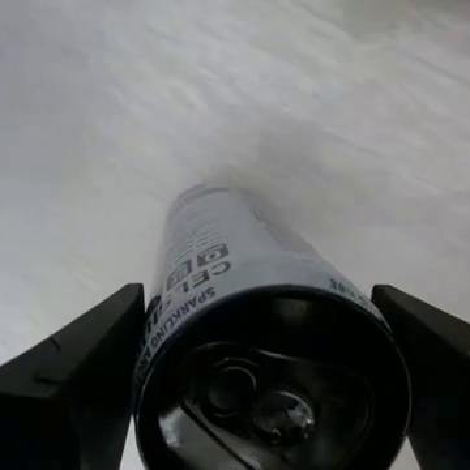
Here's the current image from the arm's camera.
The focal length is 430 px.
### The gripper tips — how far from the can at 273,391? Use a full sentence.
The gap from the gripper tips to the can at 273,391 is around 3.0 cm.

